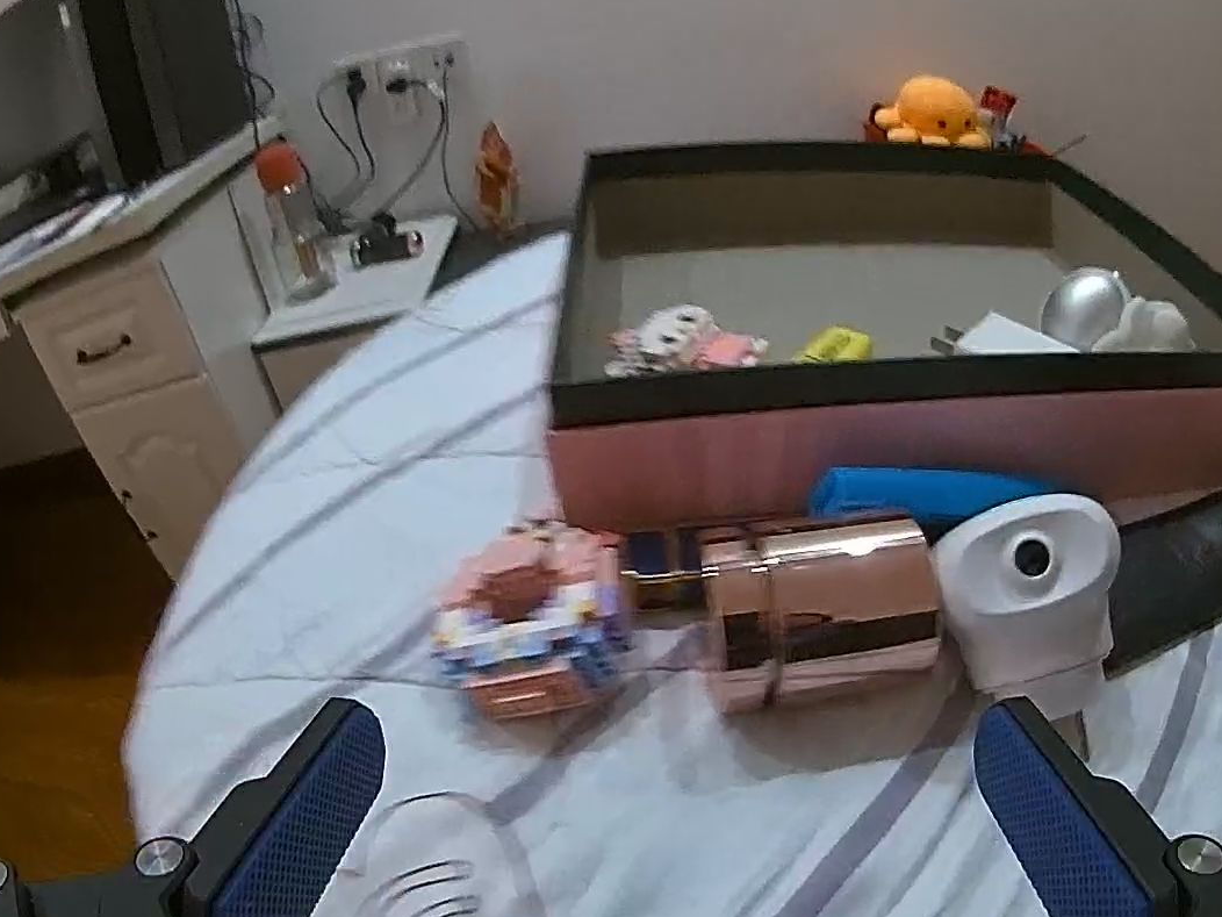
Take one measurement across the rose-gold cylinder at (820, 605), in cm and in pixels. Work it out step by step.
Physical span ≈ 4.0 cm
Edges: (811, 522), (830, 696)
Span in the image = √((830 - 811)² + (696 - 522)²) = 175 px
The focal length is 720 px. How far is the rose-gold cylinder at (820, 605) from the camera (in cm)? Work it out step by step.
Depth = focal length · physical span / span in the image = 720 · 4.0 / 175 = 16.5 cm
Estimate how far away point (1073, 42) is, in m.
1.088
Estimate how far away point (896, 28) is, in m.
1.079
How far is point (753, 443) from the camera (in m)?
0.195
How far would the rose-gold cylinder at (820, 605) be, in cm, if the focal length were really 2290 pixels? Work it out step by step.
Depth = focal length · physical span / span in the image = 2290 · 4.0 / 175 = 52.3 cm
